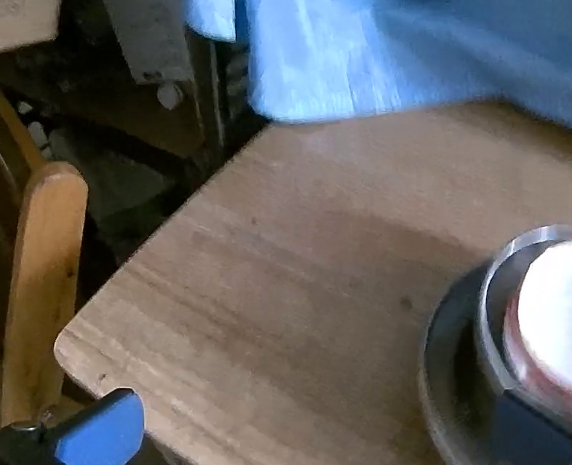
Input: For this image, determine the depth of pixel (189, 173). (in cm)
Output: 46.7 cm
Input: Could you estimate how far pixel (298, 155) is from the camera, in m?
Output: 0.418 m
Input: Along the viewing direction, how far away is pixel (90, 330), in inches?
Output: 12.3 in
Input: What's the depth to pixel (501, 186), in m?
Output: 0.394 m
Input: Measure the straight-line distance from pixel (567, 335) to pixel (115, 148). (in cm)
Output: 46.3 cm
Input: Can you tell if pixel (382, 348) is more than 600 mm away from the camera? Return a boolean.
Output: False
